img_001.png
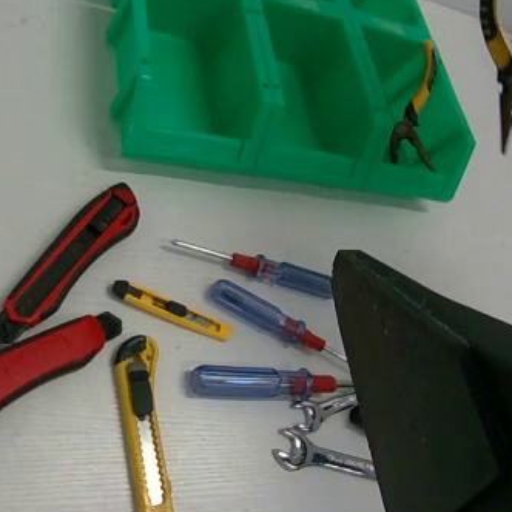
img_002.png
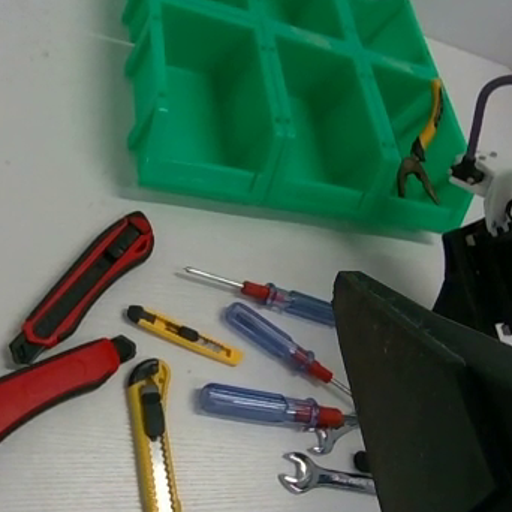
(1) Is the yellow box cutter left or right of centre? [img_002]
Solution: left
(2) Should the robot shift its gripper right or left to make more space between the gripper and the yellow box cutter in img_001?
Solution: right
